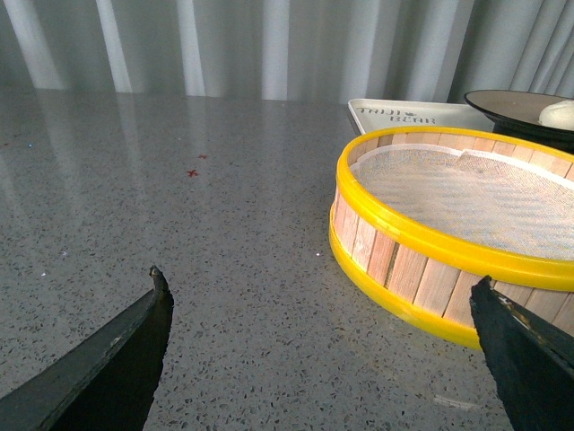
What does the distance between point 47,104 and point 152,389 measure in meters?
0.69

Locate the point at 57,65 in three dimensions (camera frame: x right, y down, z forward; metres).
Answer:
(-0.430, -0.293, 0.666)

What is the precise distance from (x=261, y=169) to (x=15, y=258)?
0.809 ft

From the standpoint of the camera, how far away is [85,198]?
34.4cm

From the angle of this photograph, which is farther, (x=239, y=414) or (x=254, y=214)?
(x=254, y=214)

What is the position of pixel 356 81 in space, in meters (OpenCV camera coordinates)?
(0.134, -0.267, 0.681)

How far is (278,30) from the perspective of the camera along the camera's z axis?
62.1 centimetres

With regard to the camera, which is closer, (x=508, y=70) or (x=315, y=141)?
(x=315, y=141)

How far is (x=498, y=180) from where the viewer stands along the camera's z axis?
0.35 metres

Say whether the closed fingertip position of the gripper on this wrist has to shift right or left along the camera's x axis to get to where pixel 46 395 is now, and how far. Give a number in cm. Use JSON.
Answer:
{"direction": "left", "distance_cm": 5.0}

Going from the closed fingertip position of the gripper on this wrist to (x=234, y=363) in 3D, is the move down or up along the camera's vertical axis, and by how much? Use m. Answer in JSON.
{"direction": "down", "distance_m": 0.057}

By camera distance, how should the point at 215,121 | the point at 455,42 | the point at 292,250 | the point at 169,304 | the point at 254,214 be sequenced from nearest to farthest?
1. the point at 169,304
2. the point at 292,250
3. the point at 254,214
4. the point at 215,121
5. the point at 455,42

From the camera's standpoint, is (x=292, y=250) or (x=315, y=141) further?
(x=315, y=141)

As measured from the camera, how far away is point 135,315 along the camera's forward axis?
0.08 meters

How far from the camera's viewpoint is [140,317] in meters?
0.08

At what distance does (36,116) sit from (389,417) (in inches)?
25.19

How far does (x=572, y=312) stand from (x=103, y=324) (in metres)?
0.27

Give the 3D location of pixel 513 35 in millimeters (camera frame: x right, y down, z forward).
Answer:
(398, -325, 622)

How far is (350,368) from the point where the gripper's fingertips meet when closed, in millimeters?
117

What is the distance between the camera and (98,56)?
26.43 inches

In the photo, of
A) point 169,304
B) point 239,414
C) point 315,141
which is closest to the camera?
point 169,304

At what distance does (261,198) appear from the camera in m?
0.36

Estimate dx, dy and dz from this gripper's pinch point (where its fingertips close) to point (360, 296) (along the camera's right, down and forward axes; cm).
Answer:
(4.2, 3.1, 14.4)

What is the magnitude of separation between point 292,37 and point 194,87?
0.21m

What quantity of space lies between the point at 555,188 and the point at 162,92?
0.66m

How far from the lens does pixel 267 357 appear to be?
20.2 cm

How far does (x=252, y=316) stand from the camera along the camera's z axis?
0.23 meters
